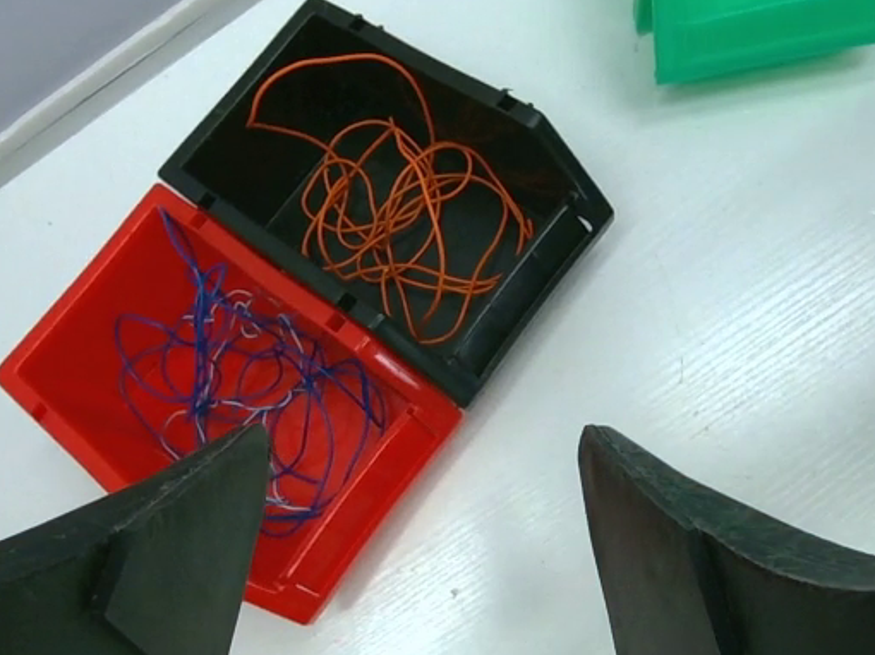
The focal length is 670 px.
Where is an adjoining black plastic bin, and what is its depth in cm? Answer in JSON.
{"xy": [241, 174], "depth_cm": 34.5}
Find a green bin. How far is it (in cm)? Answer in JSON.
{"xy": [796, 4], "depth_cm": 31.0}
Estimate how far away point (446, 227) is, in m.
0.362
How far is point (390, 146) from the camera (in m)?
0.371
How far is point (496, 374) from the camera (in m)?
0.340
